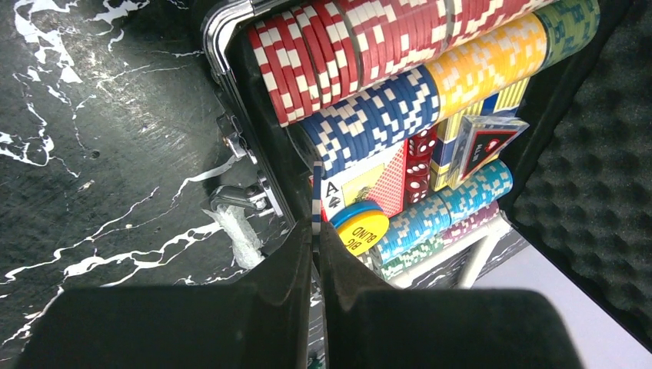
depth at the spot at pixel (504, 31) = 6 in
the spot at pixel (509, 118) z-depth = 9 in
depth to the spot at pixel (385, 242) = 10 in
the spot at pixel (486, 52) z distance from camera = 6 in
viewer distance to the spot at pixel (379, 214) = 9 in
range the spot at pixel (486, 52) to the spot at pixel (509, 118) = 4 in
